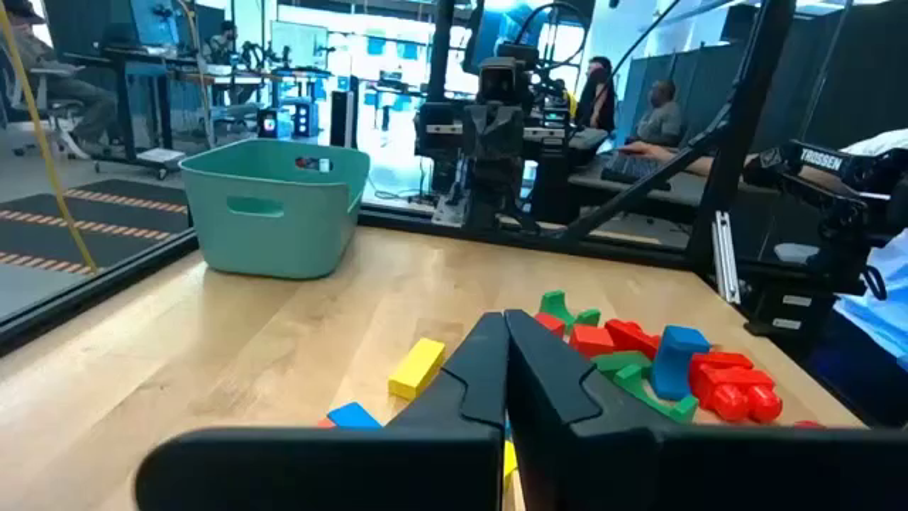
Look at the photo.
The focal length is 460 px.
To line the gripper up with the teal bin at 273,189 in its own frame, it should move 8.0 in left and 1.5 in down.
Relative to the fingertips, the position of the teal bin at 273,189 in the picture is higher.
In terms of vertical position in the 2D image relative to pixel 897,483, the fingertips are further up.
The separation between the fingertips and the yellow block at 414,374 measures 11.0 in.
